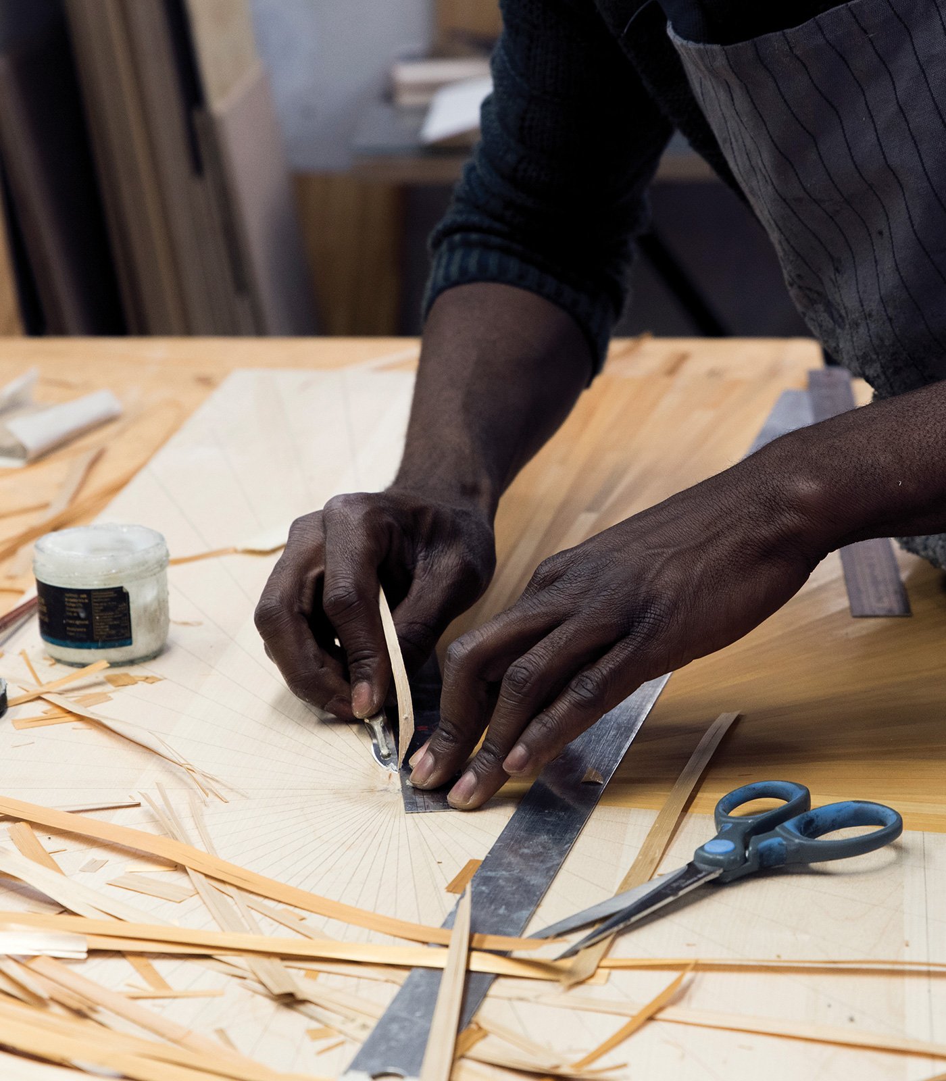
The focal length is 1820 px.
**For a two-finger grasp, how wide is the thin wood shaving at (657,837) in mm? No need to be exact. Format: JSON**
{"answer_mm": 11}

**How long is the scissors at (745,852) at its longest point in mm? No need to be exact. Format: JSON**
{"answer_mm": 173}

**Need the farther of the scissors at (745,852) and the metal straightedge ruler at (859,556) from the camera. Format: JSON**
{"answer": "metal straightedge ruler"}

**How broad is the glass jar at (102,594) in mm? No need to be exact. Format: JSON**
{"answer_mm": 73}

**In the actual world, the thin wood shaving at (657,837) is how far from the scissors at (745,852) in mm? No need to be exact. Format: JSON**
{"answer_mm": 53}

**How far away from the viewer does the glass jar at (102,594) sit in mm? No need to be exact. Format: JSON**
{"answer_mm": 1015}

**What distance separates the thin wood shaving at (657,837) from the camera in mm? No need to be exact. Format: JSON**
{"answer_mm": 875}

